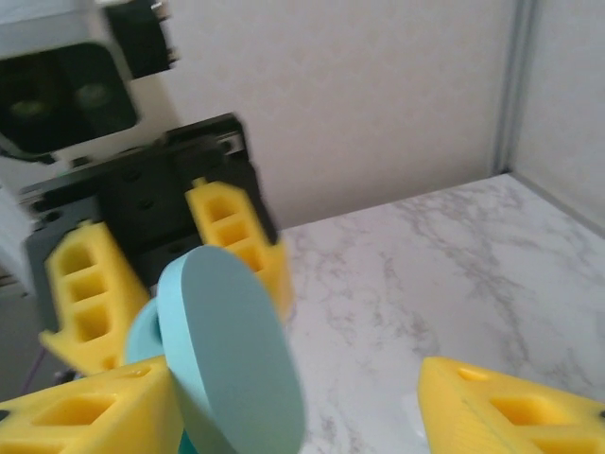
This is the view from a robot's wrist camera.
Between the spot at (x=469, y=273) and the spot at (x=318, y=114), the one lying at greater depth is the spot at (x=318, y=114).
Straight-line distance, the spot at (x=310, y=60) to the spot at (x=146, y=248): 563 mm.
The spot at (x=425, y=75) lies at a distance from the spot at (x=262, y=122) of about 319 mm.
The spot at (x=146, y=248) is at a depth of 168 mm.
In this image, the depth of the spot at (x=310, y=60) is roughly 637 mm.
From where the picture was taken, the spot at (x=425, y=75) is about 695 mm away.
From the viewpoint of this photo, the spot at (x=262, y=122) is 684 mm away.
